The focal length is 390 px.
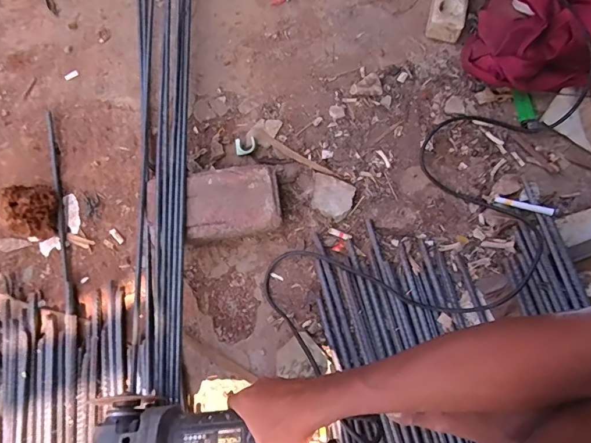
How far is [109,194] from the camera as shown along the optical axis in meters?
0.644

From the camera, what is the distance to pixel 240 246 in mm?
619

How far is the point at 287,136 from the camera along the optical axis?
65.1 centimetres

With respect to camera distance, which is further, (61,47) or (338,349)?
(61,47)

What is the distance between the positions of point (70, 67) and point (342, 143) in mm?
482

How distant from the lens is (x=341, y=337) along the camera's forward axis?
1.843ft

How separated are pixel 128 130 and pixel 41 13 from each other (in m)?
0.290

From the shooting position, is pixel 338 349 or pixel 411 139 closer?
pixel 338 349

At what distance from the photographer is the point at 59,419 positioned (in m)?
0.545

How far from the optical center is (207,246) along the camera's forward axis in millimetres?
622

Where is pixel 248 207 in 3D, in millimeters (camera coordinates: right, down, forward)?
(-67, -20, 569)

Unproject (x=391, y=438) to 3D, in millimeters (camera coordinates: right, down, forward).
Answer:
(128, 288, 518)

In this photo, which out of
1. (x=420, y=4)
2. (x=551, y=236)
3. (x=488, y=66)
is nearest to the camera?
(x=551, y=236)

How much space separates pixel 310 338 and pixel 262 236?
0.563 feet

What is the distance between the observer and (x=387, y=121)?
0.643 meters

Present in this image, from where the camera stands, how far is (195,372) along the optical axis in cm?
57.0

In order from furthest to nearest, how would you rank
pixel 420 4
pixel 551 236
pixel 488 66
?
pixel 420 4, pixel 488 66, pixel 551 236

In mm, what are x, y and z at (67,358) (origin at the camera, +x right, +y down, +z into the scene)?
(-319, 193, 569)

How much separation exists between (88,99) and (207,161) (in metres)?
0.234

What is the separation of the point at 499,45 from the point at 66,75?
709 millimetres

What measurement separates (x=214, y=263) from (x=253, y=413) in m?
0.253

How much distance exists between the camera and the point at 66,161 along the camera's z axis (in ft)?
2.152

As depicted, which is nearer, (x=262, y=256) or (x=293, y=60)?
(x=262, y=256)
